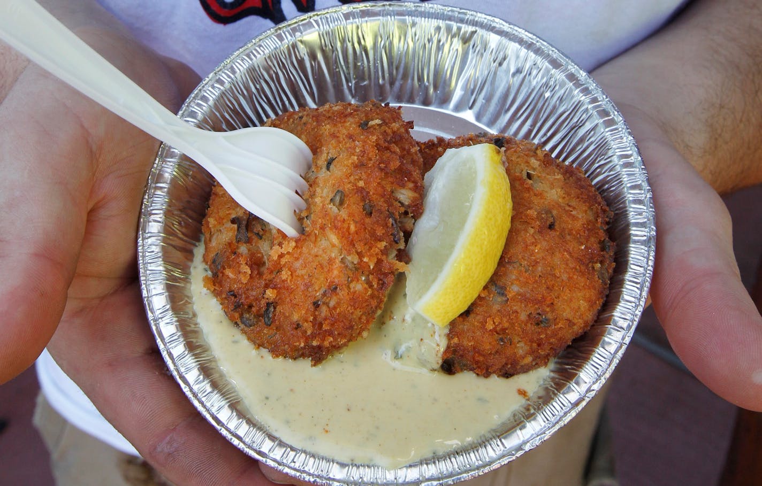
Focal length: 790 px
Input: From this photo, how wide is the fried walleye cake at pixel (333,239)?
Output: My estimate is 5.8 cm.
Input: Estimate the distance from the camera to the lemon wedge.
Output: I'd say 21.8 cm.
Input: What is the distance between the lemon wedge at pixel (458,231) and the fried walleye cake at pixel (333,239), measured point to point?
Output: They're about 3.5 cm apart.
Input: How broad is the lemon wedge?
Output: 2.5 cm, roughly.
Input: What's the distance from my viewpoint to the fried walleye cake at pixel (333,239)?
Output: I'd estimate 22.0 cm.
